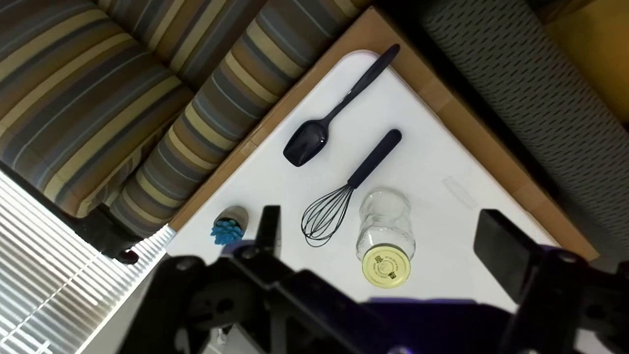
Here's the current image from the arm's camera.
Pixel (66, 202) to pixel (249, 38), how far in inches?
18.9

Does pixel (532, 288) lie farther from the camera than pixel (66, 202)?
no

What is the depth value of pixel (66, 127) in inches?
28.5

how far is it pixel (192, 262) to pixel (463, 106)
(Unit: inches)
23.9

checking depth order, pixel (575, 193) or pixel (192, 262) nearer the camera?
pixel (192, 262)

